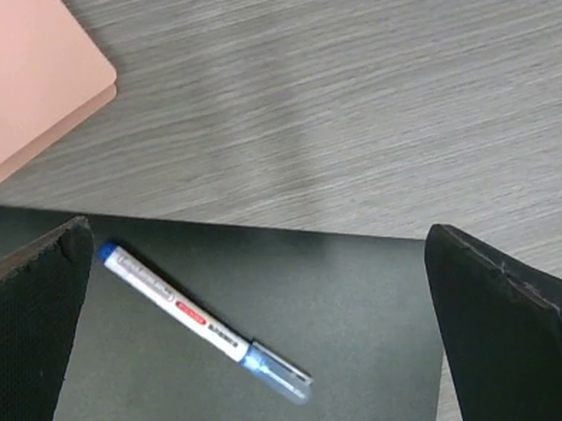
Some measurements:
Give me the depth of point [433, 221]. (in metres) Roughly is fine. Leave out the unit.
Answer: 0.31
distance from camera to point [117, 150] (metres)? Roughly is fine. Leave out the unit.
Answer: 0.29
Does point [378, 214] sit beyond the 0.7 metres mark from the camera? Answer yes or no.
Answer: No.
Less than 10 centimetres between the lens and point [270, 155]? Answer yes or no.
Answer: No.
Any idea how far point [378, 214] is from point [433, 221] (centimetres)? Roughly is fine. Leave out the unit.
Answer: 3
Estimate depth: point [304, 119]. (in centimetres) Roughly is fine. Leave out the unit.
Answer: 30
